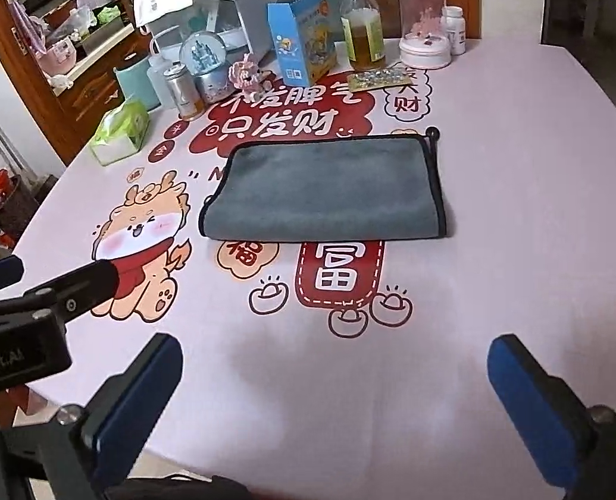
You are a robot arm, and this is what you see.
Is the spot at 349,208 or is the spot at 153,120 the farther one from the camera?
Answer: spot at 153,120
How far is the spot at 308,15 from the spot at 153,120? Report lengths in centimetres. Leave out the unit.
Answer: 40.9
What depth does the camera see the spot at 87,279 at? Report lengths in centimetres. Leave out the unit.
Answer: 13.8
